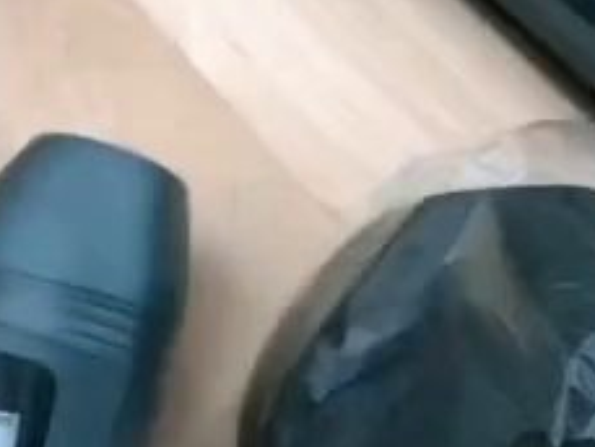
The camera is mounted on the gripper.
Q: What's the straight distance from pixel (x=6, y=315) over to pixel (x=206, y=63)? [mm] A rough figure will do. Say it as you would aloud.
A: ninety-four millimetres
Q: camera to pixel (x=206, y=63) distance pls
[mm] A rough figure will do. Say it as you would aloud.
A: two hundred twenty-five millimetres
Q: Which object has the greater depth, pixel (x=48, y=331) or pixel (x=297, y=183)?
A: pixel (x=297, y=183)
